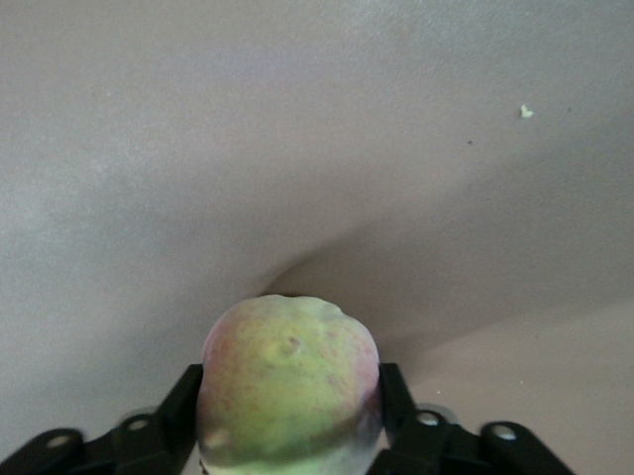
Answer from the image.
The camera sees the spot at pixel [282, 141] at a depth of 15.5 cm.
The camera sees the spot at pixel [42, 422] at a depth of 20.5 cm.
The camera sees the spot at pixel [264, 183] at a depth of 16.1 cm.
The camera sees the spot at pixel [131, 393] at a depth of 19.7 cm.
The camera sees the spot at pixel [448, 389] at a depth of 19.1 cm.
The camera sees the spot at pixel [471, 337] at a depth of 18.1 cm.
